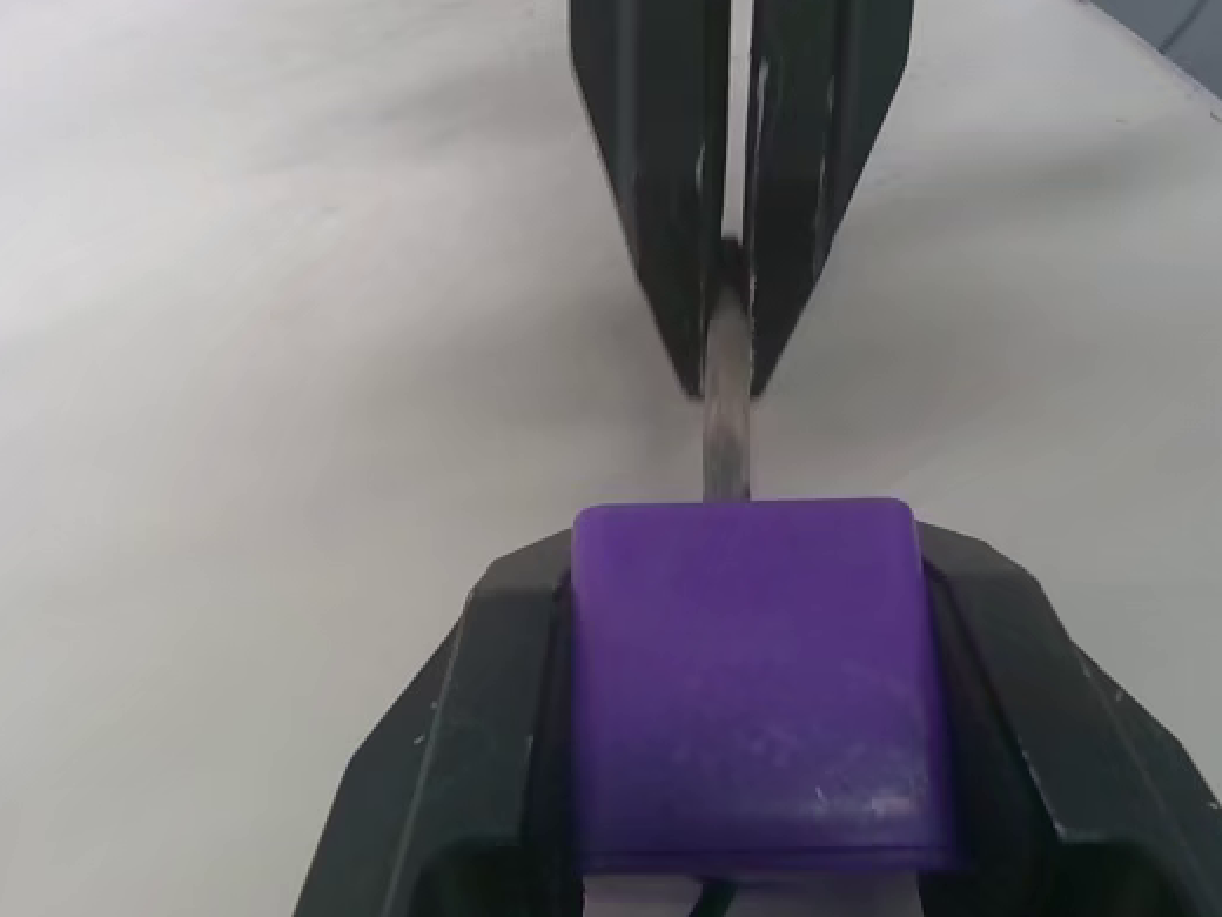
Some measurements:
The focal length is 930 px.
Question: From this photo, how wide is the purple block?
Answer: 28 millimeters

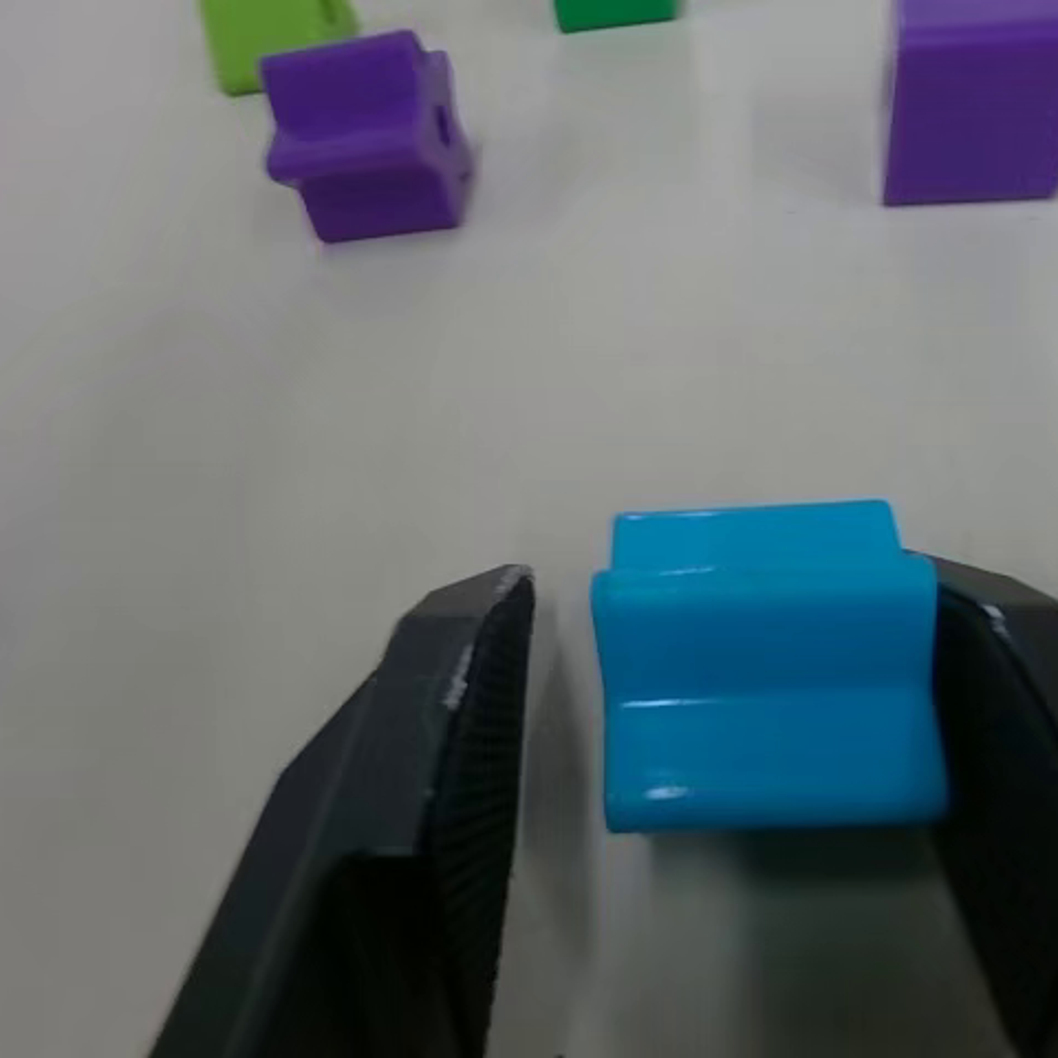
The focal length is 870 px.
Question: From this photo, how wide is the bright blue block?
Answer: 32 millimeters

